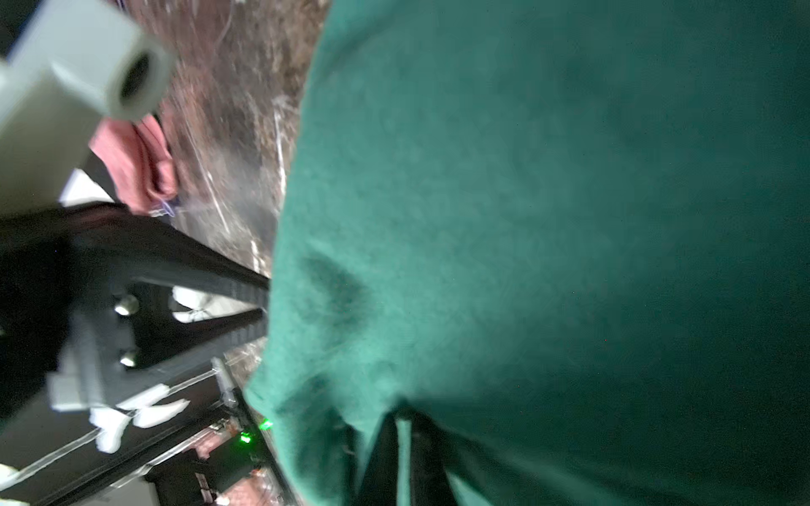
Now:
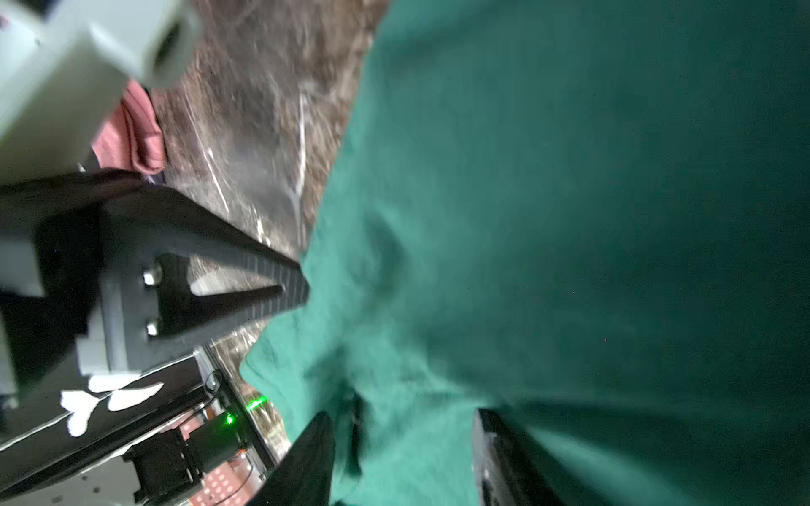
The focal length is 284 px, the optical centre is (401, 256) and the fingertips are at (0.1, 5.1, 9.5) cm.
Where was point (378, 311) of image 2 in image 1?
[349, 341]
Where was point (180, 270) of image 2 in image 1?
[160, 298]
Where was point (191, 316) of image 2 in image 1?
[170, 345]
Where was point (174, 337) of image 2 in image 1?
[151, 368]
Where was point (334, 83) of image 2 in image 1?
[301, 95]
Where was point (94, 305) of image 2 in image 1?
[64, 340]
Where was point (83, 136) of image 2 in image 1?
[60, 172]
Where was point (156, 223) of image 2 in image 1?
[126, 254]
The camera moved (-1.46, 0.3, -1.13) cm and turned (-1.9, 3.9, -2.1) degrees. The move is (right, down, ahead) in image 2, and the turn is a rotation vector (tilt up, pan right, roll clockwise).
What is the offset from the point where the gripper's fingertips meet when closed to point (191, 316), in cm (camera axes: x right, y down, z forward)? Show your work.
In image 1: (170, 345)
Lens distortion: small
Corrected for the turn = (170, 345) rotated by (1.9, -3.9, 2.1) degrees = (135, 331)
Parallax in x = 135 - 191 = -56 px
Pixels from centre = 135 - 401 = -266 px
Depth = (focal length * move right - pixels from centre * move ahead) / parallax = (284 * (-1.46) - (-266) * (-1.13)) / (-56) = (-414.64 - 300.58) / (-56) = -715.22 / (-56) = 12.8 cm
Right of the camera: about -9.5 cm
Down from the camera: about 2.5 cm
From the fingertips = (right, down, depth) - fingertips = (-9.5, 2.5, 12.8) - (0.1, 5.1, 9.5) = (-9.6, -2.6, 3.3) cm
Between the fingers? no
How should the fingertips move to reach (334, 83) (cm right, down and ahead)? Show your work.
In image 1: (301, 95)
Lens distortion: small
Corrected for the turn = (301, 95) rotated by (1.9, -3.9, 2.1) degrees = (283, 74)
Parallax in x = 283 - 334 = -51 px
Pixels from centre = 283 - 401 = -118 px
Depth = (focal length * move right - pixels from centre * move ahead) / parallax = (284 * (-1.46) - (-118) * (-1.13)) / (-51) = (-414.64 - 133.34) / (-51) = -547.98 / (-51) = 10.7 cm
Right of the camera: about -2.5 cm
Down from the camera: about -6.1 cm
From the fingertips = (right, down, depth) - fingertips = (-2.5, -6.1, 10.7) - (0.1, 5.1, 9.5) = (-2.6, -11.2, 1.2) cm
Between the fingers? no
